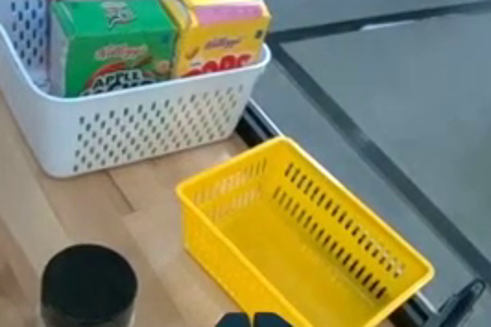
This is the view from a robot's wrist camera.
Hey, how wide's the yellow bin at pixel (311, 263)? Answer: 11.3 centimeters
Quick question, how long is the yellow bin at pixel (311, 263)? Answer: 16.3 centimeters
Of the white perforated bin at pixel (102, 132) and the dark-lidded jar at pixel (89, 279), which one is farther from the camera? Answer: the white perforated bin
